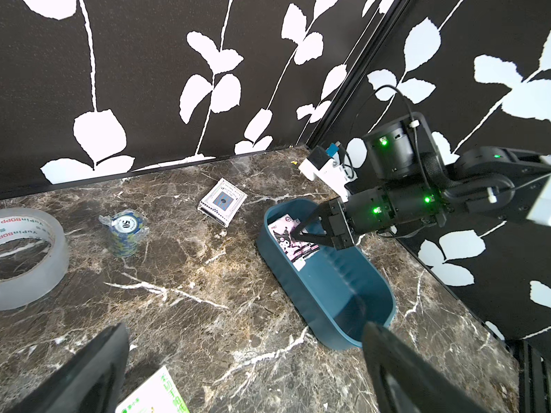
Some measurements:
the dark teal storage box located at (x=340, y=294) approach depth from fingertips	26.3 centimetres.
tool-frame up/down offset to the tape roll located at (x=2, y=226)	Down 6.0 centimetres.
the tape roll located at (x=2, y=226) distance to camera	27.8 centimetres.
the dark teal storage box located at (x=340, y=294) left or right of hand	Right.
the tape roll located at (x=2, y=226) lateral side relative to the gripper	Left.
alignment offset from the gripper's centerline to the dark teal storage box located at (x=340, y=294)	Right 17.3 centimetres and down 25.9 centimetres.
